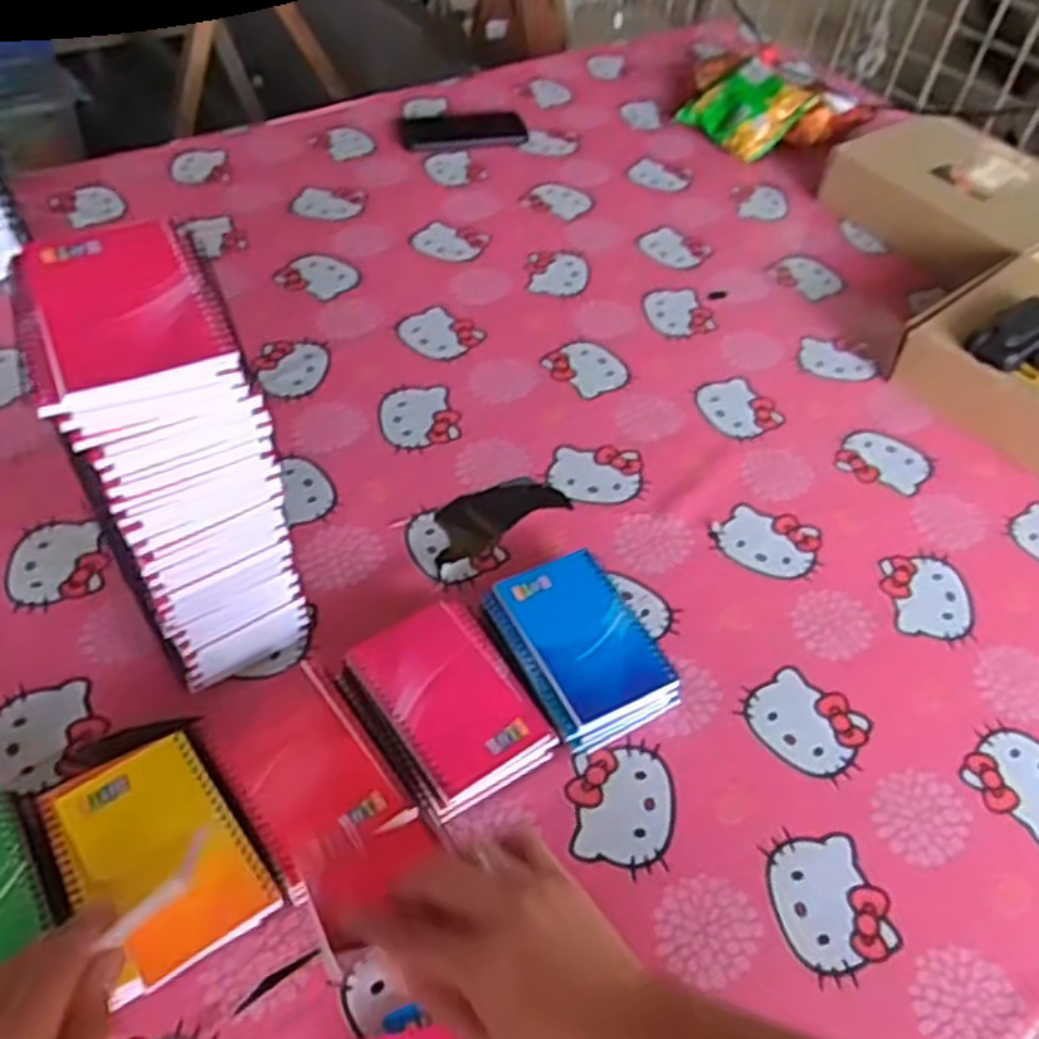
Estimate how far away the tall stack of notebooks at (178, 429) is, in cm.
56.7
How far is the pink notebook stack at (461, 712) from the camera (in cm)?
61.9
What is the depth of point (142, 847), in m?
0.52
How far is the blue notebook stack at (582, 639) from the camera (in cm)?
65.7
